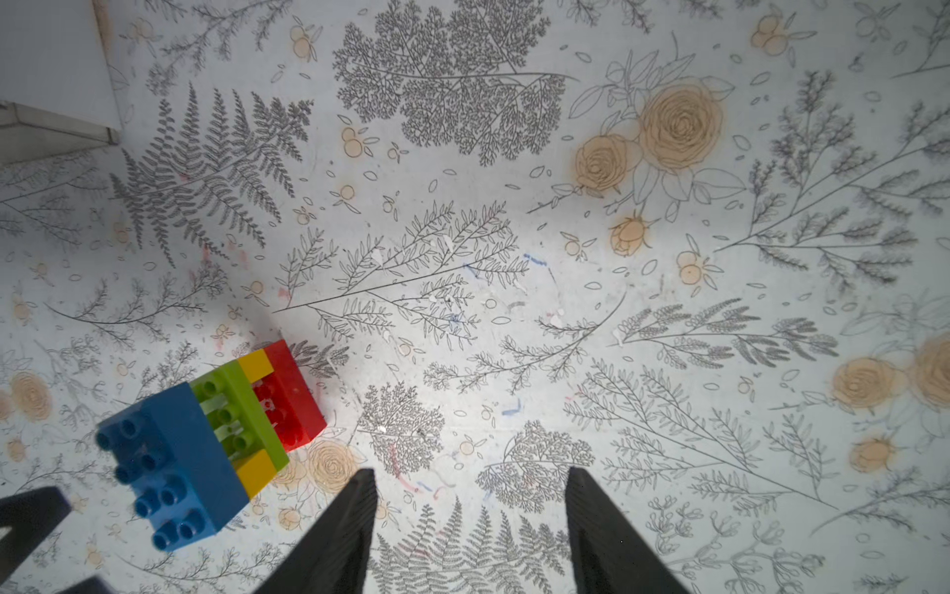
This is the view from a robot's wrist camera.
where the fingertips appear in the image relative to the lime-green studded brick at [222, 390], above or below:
below
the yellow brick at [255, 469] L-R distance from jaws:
left: 0.111 m
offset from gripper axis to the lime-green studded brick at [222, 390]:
left: 0.130 m and down: 0.030 m
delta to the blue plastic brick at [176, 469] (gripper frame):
left: 0.128 m, down: 0.038 m and forward: 0.034 m
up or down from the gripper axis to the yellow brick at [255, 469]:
down
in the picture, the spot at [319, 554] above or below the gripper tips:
below
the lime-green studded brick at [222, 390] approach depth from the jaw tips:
0.070 m
